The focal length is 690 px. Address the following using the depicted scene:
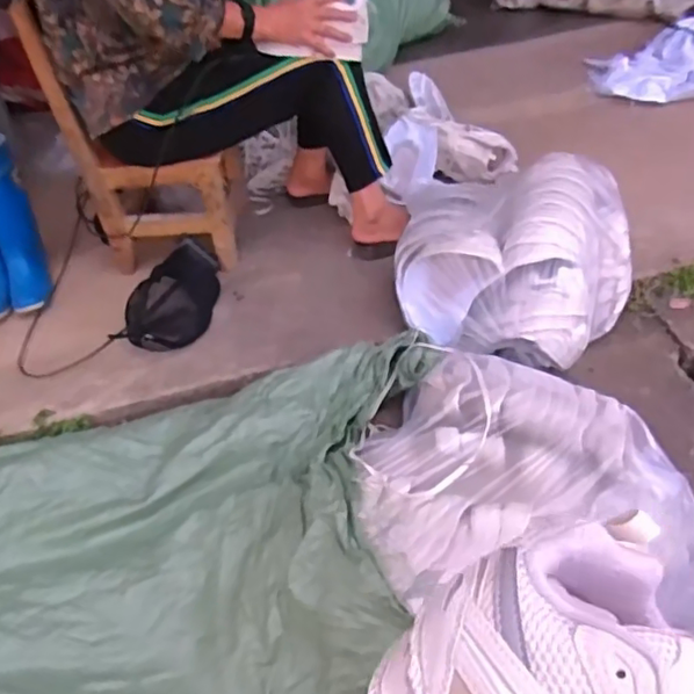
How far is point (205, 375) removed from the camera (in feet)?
4.186

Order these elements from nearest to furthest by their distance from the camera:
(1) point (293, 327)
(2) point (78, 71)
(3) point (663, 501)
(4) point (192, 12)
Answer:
(3) point (663, 501), (4) point (192, 12), (2) point (78, 71), (1) point (293, 327)

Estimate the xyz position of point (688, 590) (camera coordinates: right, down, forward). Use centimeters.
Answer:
(46.6, 33.1, 93.3)

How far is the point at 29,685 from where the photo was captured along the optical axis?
2.869 feet

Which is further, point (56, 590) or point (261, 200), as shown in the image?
point (261, 200)

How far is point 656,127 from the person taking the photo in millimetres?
1869

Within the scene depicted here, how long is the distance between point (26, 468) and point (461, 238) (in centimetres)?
79.2

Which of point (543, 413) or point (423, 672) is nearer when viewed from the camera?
point (423, 672)

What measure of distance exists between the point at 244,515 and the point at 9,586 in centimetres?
32.9

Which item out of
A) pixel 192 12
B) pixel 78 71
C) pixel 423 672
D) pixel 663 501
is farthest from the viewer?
pixel 78 71

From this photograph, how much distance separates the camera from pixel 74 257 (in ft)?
4.784

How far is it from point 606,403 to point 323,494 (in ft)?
1.449

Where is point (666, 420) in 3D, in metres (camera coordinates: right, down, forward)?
(0.561, 0.129, 1.203)

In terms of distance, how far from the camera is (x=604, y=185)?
1.299 meters

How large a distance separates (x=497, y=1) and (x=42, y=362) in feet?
6.230

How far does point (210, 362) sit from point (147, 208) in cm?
51.6

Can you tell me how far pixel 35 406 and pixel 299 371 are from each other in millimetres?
471

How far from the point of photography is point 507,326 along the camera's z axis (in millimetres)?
1196

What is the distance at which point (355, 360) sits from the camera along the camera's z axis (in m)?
1.204

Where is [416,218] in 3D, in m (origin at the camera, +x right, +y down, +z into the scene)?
(0.130, -0.241, 1.289)

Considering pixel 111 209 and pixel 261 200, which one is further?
pixel 261 200

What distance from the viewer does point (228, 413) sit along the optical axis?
1.134 meters

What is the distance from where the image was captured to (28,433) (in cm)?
119.8
